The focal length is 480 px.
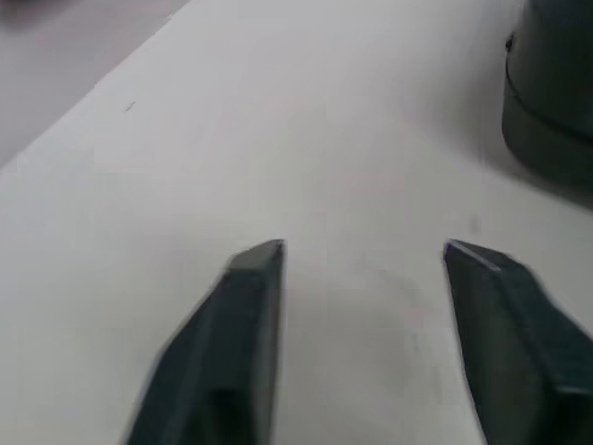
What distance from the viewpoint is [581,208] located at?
152 mm

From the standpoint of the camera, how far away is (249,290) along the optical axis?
74 millimetres

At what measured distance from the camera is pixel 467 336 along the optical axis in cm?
8.5

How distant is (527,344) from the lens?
0.207 ft

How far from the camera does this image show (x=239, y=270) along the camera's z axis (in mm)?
79

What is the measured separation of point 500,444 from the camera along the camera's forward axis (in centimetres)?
7.1

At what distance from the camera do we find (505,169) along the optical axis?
0.163 m

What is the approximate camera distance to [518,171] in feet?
0.534

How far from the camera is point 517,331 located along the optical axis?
2.55 inches
